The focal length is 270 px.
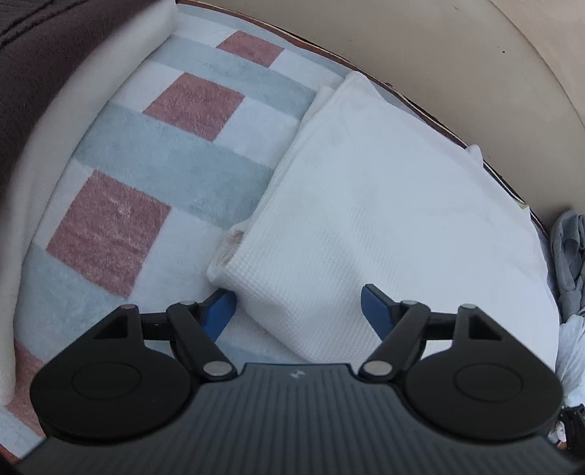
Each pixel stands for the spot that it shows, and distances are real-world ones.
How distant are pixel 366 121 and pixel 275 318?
7.62 inches

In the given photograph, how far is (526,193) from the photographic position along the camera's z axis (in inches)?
17.26

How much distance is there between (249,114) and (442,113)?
33.7 centimetres

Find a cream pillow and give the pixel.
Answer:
(55,139)

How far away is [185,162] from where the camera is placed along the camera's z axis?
185 mm

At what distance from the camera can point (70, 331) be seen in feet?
0.39

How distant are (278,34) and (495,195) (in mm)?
360

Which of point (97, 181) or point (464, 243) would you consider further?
point (464, 243)

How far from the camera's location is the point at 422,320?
0.289 ft

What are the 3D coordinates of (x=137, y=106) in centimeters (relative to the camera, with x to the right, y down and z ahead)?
(-13.1, -10.9, 18.0)

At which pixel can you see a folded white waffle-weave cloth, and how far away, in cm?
(384,205), 20.6 cm

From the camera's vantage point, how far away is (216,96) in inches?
8.39

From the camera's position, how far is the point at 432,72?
31.9cm

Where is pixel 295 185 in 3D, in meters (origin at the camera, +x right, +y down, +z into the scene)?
(0.000, -0.035, 0.184)

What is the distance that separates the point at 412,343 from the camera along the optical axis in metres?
0.07

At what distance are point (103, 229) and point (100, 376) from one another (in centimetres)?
13.2

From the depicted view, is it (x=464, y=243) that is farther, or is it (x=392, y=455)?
(x=464, y=243)

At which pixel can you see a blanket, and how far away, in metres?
(176, 154), 0.183 metres

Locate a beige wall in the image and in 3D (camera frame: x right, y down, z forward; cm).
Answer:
(475, 55), at (26.7, -27.0, 26.8)

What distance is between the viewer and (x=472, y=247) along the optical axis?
235mm

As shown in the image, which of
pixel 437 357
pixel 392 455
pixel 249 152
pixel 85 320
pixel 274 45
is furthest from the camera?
pixel 274 45
